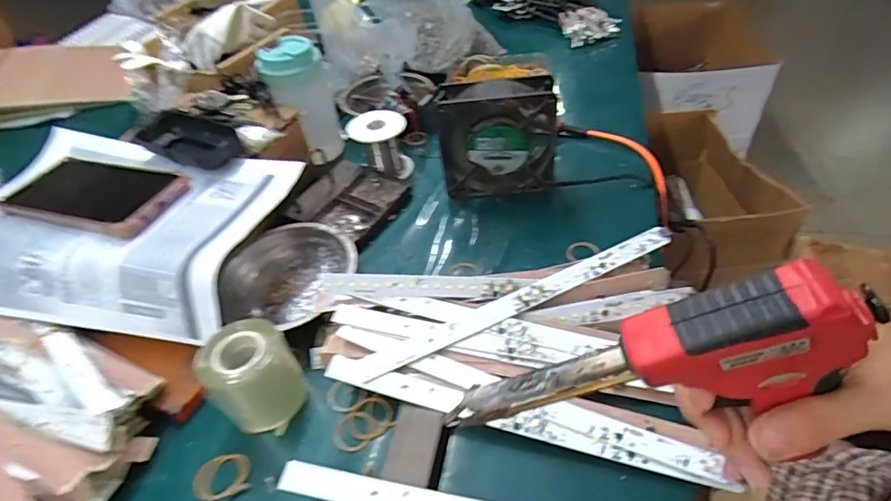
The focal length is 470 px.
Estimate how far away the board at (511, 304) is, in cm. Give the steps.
Edge pixels: (353, 375), (670, 233)
Actual size ≈ 28.3 cm
Size in pixels = sqrt((670 - 353)^2 + (375 - 233)^2) = 347 px
Distance = focal length * actual size / size in pixels = 470 * 28.3 / 347 = 38.3 cm
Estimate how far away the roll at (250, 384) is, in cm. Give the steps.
Edge pixels: (213, 333), (295, 414)
Actual size ≈ 8.6 cm
Size in pixels = sqrt((295 - 213)^2 + (414 - 333)^2) = 115 px
Distance = focal length * actual size / size in pixels = 470 * 8.6 / 115 = 35.1 cm
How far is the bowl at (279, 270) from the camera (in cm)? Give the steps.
Edge pixels: (219, 271), (355, 271)
Actual size ≈ 12.8 cm
Size in pixels = 355 - 219 = 136 px
Distance = focal length * actual size / size in pixels = 470 * 12.8 / 136 = 44.2 cm
